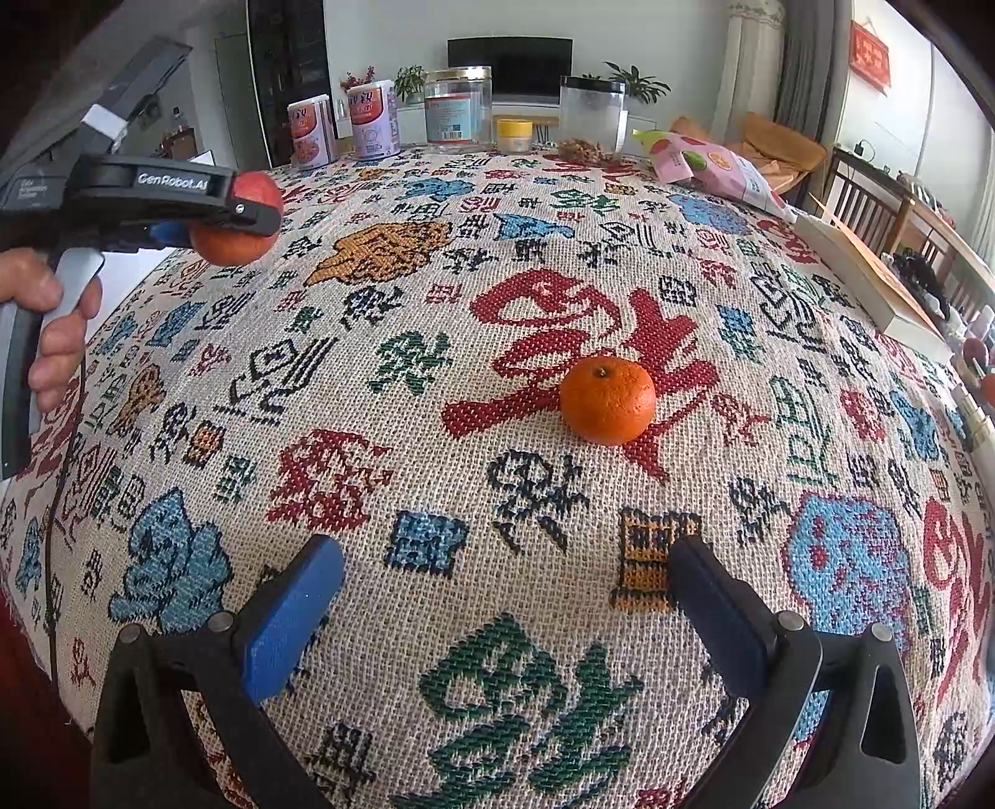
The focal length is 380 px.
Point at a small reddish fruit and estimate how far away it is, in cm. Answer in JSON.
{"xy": [222, 245], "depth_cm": 14.6}
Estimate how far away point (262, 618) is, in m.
0.063
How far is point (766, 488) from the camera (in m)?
0.122
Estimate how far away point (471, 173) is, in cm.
34.3
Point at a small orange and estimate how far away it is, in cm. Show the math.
Position in the image: (606, 394)
Edges: (560, 400), (655, 400)
Size in the image = 655 - 560 = 95 px
Physical size: about 3.3 cm
Distance = focal length * physical size / size in the image = 380 * 3.3 / 95 = 13.2 cm
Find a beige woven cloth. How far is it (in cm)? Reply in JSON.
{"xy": [360, 386], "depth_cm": 15.4}
